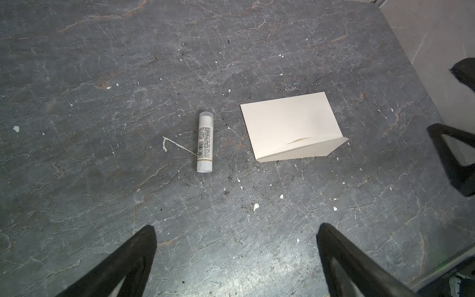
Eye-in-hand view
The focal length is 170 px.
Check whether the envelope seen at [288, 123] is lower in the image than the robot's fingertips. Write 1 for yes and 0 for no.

0.

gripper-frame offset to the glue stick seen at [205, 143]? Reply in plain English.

It's 0.05 m left, 0.04 m down and 0.18 m forward in the gripper's frame.

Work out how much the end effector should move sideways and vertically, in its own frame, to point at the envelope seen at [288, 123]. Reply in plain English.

Aligning the claw with the envelope seen at [288, 123] in the tool frame takes 0.11 m right and 0.04 m down.

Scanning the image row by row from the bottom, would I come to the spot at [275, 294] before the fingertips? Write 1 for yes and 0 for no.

1.

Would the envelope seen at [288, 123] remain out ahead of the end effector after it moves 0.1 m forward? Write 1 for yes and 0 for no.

1

